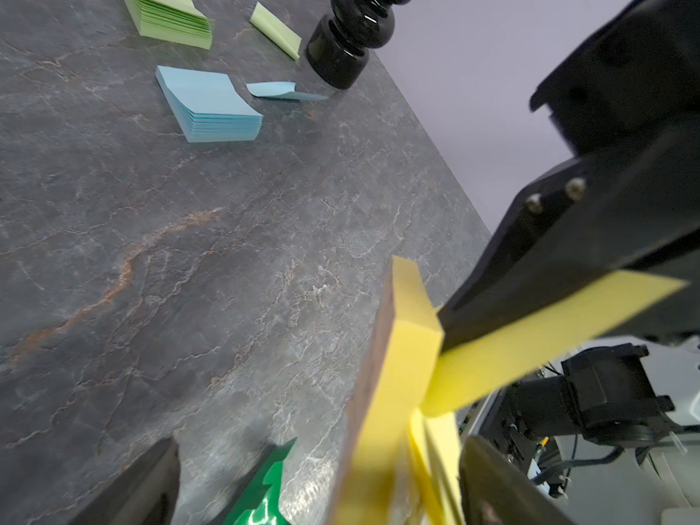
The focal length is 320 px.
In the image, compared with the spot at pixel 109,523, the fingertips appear higher.
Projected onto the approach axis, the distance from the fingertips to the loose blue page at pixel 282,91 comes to 39 centimeters.
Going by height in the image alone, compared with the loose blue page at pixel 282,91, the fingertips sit lower.
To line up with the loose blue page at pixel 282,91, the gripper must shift left.
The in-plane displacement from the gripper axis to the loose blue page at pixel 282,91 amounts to 4 centimeters left and 10 centimeters up.
